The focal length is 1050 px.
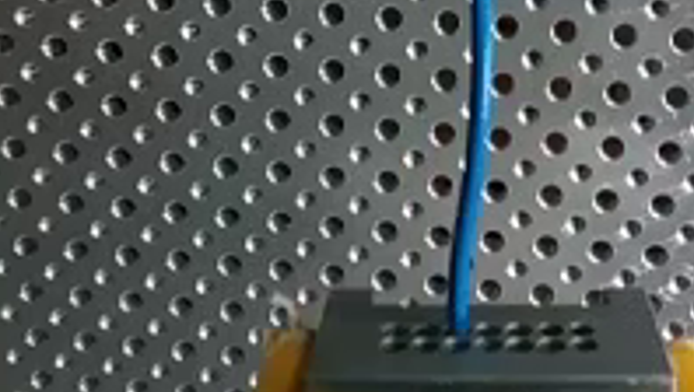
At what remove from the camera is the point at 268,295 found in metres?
0.41

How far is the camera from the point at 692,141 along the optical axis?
356mm

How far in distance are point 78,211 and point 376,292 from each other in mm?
117

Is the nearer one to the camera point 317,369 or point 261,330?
point 317,369

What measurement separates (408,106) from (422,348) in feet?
0.81

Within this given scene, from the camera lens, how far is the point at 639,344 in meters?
0.13

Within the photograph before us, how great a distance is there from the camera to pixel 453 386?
0.411 feet

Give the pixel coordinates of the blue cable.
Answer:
[478,33]

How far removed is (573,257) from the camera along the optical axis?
1.250 ft

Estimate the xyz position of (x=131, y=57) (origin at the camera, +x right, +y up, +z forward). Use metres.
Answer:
(-0.076, 0.049, 0.389)

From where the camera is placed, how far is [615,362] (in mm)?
126

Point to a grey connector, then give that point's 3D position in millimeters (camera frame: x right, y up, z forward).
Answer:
[488,376], at (17, -22, 125)

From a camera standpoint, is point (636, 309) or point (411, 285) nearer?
point (636, 309)

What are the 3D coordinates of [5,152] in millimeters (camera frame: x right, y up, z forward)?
(-127, 16, 415)

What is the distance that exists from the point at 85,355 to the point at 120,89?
116mm

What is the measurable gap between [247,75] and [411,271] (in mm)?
94

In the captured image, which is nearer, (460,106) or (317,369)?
(317,369)

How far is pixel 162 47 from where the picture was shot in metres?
0.39

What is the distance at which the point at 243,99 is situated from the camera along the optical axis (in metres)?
0.39
